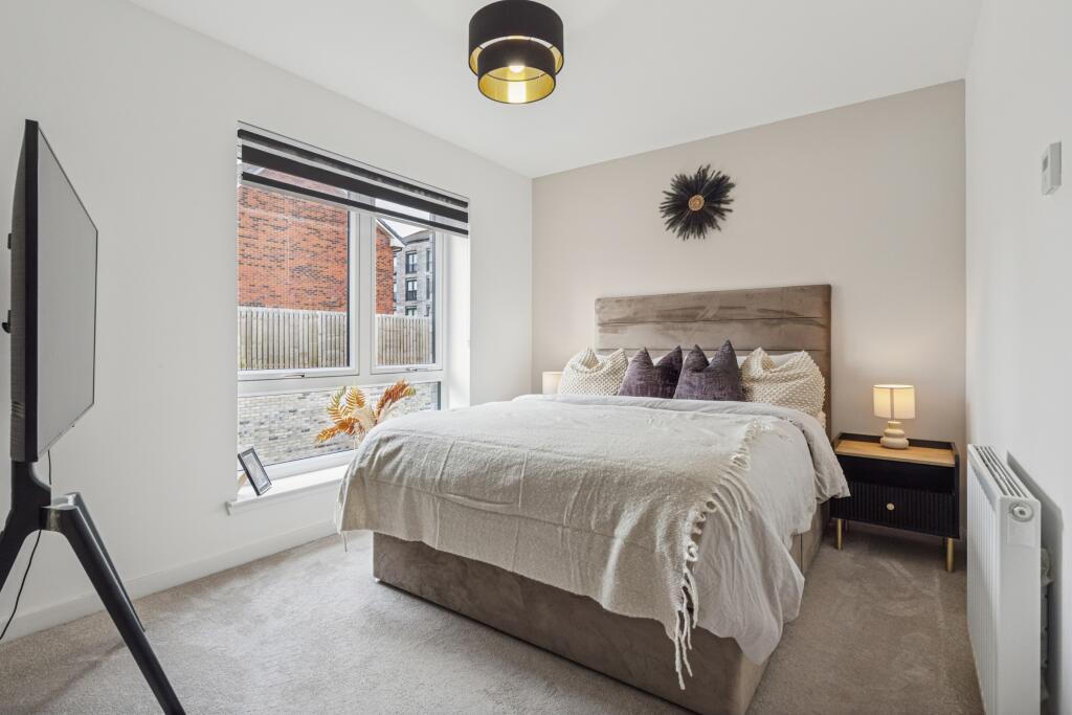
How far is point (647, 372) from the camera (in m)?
2.896
